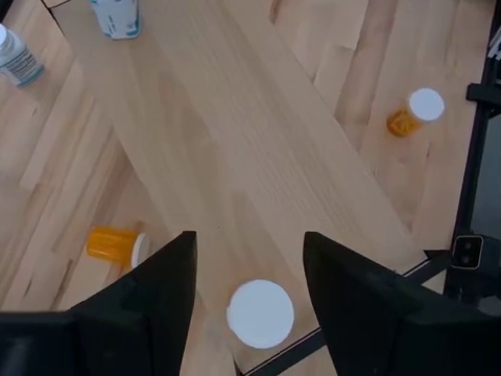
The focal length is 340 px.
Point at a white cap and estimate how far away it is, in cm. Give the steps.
Location: (259, 311)
Endpoints: (246, 344), (276, 284)
Size in pixels = sqrt((276 - 246)^2 + (344 - 284)^2) = 67 px
Actual size: about 4.5 cm
Distance from the camera = focal length * actual size / size in pixels = 340 * 4.5 / 67 = 22.8 cm
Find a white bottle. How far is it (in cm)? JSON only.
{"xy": [6, 52], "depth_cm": 42.7}
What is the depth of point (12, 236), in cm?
44.5
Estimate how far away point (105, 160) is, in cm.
46.9
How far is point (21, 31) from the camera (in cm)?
50.6
